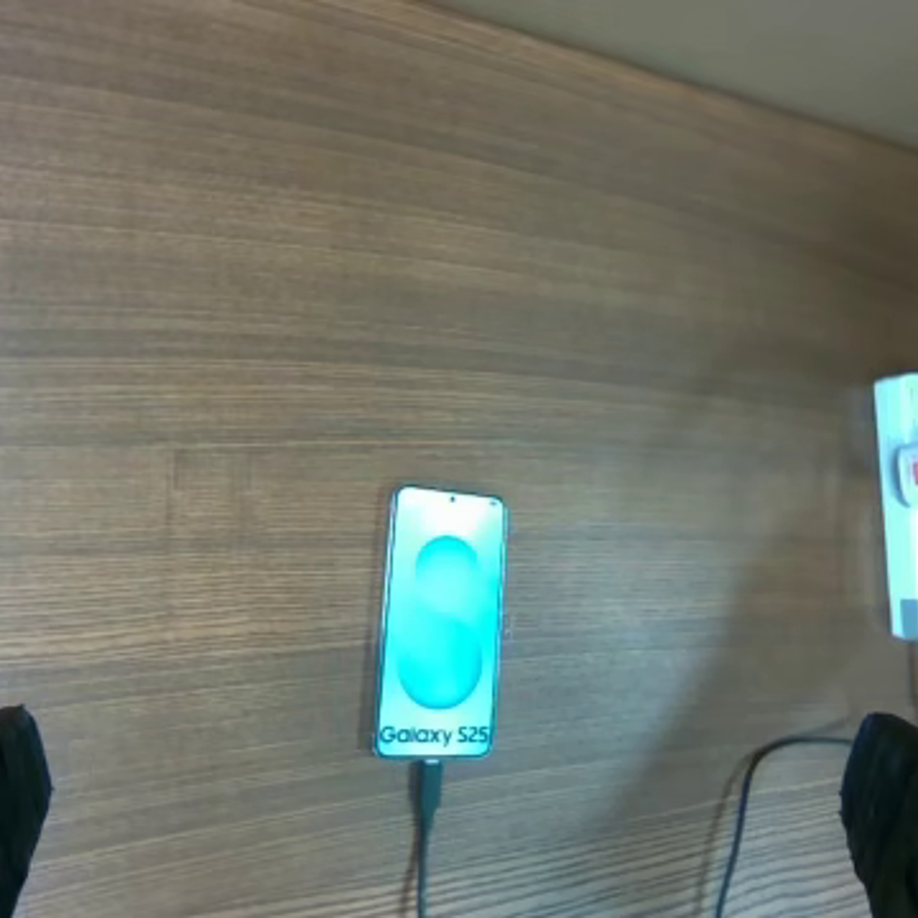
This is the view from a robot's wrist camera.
How much reach is still needed along the approach axis to get level with the phone at x=447, y=526? A rough figure will do. Use a full sentence. Along the gripper's pointing direction, the phone at x=447, y=526 lies ahead of the fingertips by 329 mm.
Determine the left-right offset of the phone at x=447, y=526 from the fingertips. A rough figure will do. Use a full sentence. Centering the tool tip on the phone at x=447, y=526 calls for a sideways translation of 6 mm to the left.
